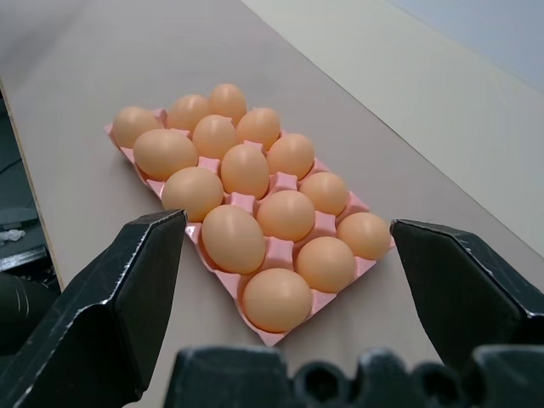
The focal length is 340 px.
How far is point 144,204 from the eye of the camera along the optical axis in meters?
0.283

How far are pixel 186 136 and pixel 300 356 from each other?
199 mm

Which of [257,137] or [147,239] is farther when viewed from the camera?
[257,137]

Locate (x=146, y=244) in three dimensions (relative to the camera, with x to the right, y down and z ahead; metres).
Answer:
(-0.025, 0.009, 0.070)

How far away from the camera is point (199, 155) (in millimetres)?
282

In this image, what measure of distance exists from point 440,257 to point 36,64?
1.586ft

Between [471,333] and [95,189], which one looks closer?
[471,333]

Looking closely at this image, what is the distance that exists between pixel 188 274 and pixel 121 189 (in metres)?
0.102

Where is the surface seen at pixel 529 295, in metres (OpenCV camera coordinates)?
(0.047, 0.017, 0.060)

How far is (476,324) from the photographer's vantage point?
6.6 centimetres

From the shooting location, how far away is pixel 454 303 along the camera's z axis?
0.072 meters

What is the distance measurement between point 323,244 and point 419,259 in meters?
0.144

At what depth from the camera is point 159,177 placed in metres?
0.257

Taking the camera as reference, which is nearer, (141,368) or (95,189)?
(141,368)

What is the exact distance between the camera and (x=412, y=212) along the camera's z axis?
1.074 feet

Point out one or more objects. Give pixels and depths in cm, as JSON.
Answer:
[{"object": "carton", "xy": [280, 252], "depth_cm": 23.2}]

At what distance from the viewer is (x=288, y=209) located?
0.790 ft

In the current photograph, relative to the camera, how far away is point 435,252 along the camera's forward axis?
0.080m
